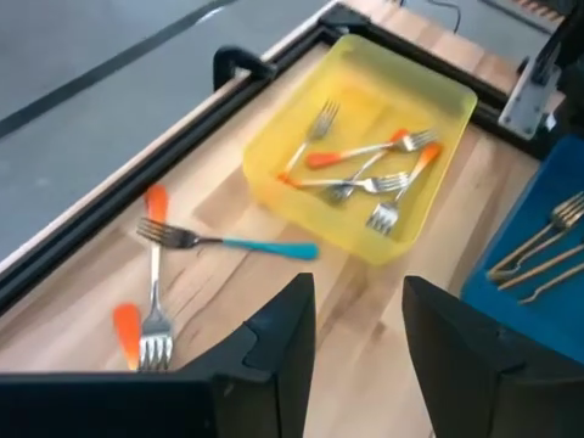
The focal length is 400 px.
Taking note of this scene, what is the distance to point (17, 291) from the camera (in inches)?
13.92

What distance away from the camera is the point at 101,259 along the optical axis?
0.384 m

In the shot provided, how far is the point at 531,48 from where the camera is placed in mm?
2110

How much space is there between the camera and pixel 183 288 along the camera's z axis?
0.376 metres

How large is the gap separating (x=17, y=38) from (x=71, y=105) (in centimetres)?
47.7

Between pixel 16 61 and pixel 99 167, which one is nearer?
pixel 99 167

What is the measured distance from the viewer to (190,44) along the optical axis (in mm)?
1853

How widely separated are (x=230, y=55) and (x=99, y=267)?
0.297 meters

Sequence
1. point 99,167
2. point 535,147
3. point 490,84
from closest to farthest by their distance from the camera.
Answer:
point 535,147, point 490,84, point 99,167

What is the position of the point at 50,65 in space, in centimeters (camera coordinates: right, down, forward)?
(-98.9, -63.3, 170.1)

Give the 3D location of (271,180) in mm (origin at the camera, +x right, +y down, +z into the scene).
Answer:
(-18, -36, 379)

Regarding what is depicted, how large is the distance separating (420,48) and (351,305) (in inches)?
16.49

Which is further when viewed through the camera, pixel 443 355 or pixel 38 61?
pixel 38 61

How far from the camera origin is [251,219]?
1.380ft

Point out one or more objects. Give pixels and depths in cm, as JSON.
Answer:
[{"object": "yellow tray", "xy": [352, 97], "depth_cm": 52.9}, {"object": "teal-handled fork", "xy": [230, 245], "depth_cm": 40.3}]

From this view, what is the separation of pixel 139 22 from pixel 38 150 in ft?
2.689

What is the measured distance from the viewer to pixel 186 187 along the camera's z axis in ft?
1.422

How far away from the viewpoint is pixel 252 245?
403 millimetres
